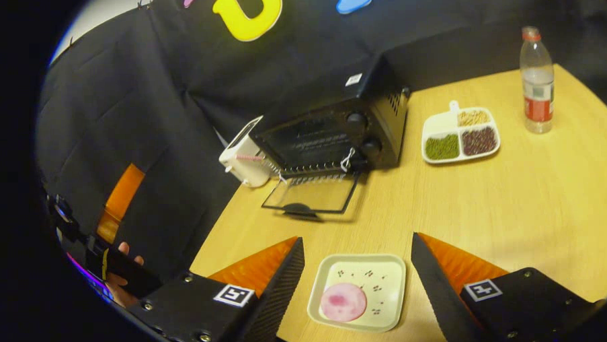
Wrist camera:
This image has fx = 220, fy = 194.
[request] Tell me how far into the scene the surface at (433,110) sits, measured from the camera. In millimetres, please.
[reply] 434 mm from the camera.
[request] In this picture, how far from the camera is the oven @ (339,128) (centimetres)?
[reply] Roughly 38.5 cm.
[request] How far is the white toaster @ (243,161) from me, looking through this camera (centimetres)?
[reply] 65.8 cm.
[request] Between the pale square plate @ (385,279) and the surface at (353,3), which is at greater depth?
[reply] The surface at (353,3), I'd say.
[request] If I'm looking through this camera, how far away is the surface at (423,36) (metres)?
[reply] 0.358 m from the camera.
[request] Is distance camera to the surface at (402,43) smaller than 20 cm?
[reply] no
